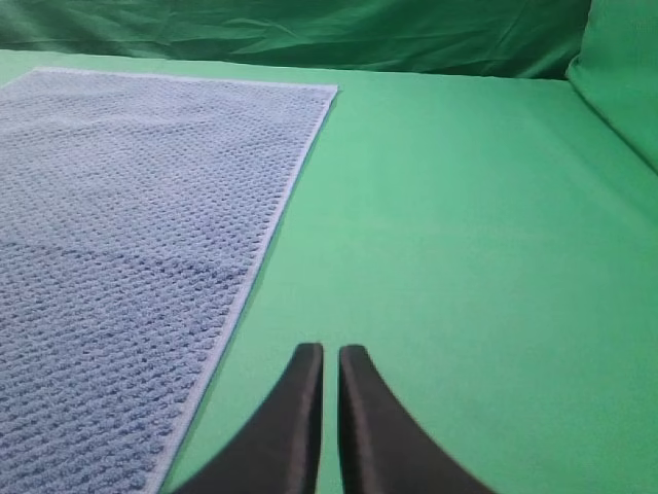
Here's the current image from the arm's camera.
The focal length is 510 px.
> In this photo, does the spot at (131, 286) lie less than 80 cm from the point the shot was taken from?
Yes
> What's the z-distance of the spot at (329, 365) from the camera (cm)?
Looks like 28.6 cm.
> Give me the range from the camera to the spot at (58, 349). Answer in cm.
The camera is 29.3 cm from the spot at (58, 349).
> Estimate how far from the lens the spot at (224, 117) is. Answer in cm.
Depth: 55.0 cm.
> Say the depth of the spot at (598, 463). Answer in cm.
24.1 cm.
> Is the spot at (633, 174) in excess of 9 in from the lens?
Yes
